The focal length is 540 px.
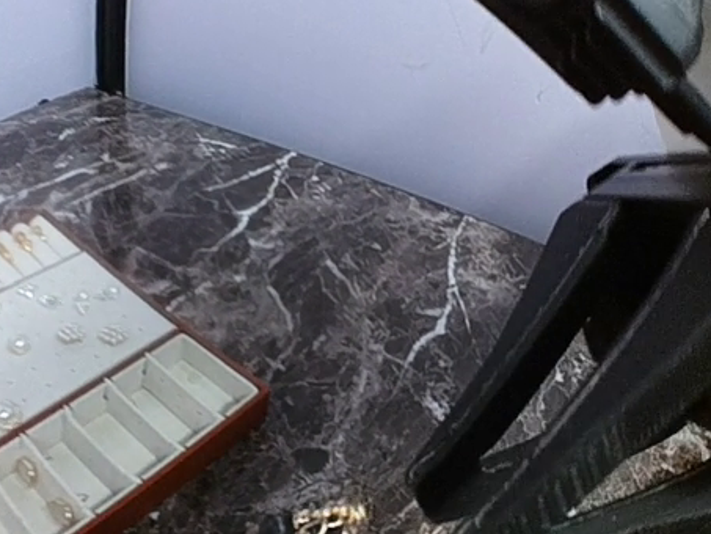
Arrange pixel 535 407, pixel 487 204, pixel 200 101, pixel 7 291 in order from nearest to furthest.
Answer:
pixel 7 291
pixel 535 407
pixel 487 204
pixel 200 101

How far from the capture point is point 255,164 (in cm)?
47.8

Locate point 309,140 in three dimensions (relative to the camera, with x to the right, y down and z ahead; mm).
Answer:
(-50, -141, 588)

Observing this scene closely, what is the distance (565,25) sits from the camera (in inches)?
3.73

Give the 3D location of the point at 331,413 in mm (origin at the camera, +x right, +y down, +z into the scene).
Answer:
(-11, 76, 273)

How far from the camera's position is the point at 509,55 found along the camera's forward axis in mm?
461

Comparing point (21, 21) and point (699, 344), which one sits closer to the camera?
point (699, 344)

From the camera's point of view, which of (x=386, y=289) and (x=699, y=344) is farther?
(x=386, y=289)

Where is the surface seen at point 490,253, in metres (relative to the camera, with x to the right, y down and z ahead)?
(0.110, -0.010, 0.429)

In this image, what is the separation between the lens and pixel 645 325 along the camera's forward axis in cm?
8.3

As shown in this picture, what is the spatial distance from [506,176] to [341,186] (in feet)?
0.556

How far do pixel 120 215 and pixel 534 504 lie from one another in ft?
1.210

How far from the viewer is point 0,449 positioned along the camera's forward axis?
184 millimetres

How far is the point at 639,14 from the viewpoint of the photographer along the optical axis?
0.078 metres

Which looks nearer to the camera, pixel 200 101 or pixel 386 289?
pixel 386 289

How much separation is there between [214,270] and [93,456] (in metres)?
0.165

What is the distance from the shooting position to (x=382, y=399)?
288 millimetres

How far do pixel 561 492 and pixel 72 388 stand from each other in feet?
0.712

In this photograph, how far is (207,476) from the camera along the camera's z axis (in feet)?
0.745

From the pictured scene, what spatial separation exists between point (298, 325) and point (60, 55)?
494 mm

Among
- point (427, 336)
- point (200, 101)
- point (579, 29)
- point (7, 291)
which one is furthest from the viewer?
point (200, 101)

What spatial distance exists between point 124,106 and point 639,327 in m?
0.579

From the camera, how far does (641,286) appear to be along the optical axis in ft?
0.384
